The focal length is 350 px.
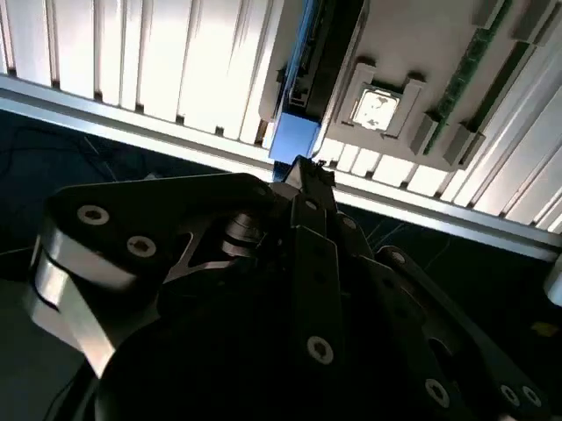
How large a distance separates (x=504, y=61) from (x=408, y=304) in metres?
0.294

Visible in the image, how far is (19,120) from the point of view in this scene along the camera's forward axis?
1.199m

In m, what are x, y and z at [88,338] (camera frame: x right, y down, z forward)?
(-0.038, 0.026, 0.069)

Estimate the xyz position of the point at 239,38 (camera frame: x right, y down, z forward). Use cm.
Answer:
(-3.5, -14.7, 29.7)

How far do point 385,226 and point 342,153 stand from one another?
1140 millimetres

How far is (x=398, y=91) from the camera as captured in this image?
306 millimetres

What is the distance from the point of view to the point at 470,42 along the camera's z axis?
0.282 meters

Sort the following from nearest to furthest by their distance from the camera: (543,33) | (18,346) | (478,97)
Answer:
(543,33) < (478,97) < (18,346)

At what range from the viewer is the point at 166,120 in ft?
1.118

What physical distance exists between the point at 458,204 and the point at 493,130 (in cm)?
8.5

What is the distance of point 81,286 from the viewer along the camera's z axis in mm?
71

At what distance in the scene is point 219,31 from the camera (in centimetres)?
29.4

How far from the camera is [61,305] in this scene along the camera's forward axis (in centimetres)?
7.5

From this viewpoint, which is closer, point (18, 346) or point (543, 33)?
point (543, 33)

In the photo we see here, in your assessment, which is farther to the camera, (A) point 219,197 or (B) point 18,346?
(B) point 18,346

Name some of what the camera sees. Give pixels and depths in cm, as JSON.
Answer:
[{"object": "disk", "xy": [294, 135], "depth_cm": 17.5}]

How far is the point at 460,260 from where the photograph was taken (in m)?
1.514

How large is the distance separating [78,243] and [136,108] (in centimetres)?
30.7
